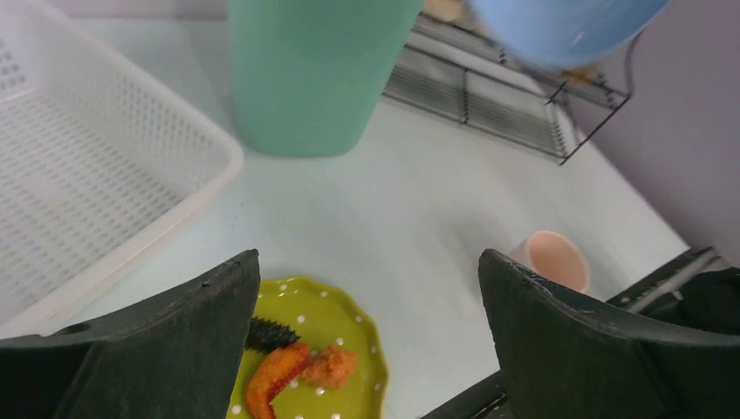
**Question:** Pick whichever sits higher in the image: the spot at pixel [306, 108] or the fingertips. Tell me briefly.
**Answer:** In the image, the spot at pixel [306, 108] appears higher than the fingertips.

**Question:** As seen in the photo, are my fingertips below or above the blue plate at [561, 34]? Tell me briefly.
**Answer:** In the photo, the fingertips are below the blue plate at [561, 34].

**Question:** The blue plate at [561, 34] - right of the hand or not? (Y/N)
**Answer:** Y

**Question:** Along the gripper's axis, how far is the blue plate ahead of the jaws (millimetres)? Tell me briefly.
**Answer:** 133mm.

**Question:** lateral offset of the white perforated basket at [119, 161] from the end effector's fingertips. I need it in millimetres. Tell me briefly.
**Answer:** I'd say 301mm left.

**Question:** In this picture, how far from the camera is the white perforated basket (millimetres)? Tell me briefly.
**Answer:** Around 445mm.

